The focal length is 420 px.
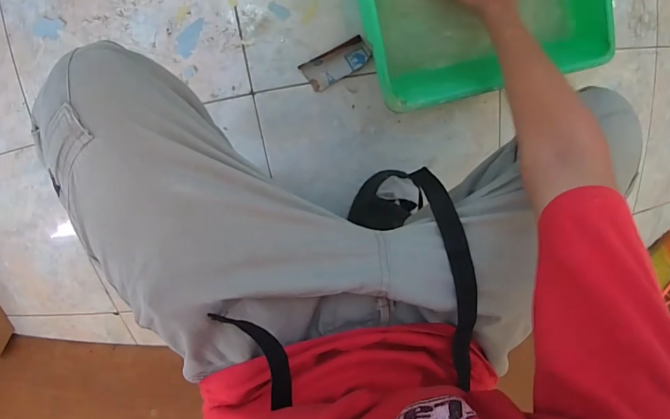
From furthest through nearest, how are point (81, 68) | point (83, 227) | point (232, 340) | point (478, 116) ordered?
point (478, 116) → point (232, 340) → point (83, 227) → point (81, 68)

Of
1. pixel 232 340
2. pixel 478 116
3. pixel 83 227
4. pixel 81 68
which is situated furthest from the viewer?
pixel 478 116

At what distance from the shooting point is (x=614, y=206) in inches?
9.59

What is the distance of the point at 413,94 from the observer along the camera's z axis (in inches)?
20.80

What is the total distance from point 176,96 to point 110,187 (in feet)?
0.33

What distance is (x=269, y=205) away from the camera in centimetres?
36.0

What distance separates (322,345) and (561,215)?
0.24 metres

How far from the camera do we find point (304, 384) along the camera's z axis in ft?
1.26

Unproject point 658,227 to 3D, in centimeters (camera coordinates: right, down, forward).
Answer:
(87.1, 7.1, 89.0)

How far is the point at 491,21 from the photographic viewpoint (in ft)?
1.43

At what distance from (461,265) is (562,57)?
435mm

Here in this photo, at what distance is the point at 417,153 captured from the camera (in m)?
0.70

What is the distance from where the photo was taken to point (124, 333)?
33.34 inches

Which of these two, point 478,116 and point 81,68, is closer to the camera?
point 81,68

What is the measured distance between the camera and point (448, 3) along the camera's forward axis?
54.7 centimetres

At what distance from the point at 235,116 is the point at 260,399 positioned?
424 mm

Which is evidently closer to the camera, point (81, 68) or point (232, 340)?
point (81, 68)

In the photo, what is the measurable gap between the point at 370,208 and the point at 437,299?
31.7cm

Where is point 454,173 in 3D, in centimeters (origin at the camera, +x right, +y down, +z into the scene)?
(20.9, -6.0, 71.9)

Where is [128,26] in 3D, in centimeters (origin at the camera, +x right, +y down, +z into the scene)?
(-31.0, -27.2, 53.8)

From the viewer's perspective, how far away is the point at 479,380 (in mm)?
446

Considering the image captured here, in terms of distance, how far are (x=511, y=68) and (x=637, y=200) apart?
27.67 inches
